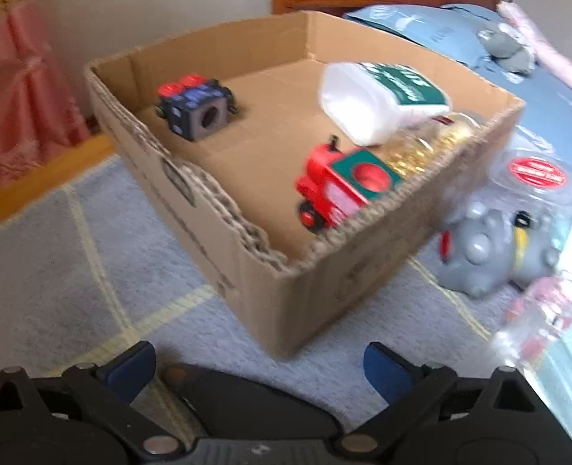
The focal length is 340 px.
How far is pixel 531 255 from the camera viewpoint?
0.150 metres

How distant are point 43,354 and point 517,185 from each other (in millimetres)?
297

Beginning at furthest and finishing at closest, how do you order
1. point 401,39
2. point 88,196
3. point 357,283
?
point 401,39
point 88,196
point 357,283

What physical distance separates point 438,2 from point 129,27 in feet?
4.323

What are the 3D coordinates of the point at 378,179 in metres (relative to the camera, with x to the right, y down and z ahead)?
(0.042, -0.024, 0.147)

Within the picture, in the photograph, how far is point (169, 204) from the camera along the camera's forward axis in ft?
0.514

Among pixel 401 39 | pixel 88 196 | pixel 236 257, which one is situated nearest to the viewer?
pixel 236 257

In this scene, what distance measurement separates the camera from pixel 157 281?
172 mm

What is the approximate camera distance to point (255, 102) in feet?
0.918

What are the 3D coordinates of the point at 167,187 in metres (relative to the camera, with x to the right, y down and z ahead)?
(-0.052, -0.021, 0.142)

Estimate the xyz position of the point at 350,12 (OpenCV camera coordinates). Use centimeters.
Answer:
(23.3, -75.0, 95.4)

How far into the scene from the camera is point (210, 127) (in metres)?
0.235

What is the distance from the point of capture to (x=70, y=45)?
0.667 meters

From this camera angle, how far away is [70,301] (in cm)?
15.7

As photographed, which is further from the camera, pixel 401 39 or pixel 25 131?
pixel 25 131

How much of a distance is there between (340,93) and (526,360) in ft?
0.660

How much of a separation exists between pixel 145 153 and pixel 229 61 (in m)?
0.206

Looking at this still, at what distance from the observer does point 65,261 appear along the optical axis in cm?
17.5

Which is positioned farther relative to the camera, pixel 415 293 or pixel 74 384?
pixel 415 293

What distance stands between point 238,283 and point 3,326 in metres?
0.153

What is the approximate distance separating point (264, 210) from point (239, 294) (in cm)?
7.1

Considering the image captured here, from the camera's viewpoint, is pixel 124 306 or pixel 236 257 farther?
pixel 124 306

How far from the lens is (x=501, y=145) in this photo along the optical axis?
20.0 cm
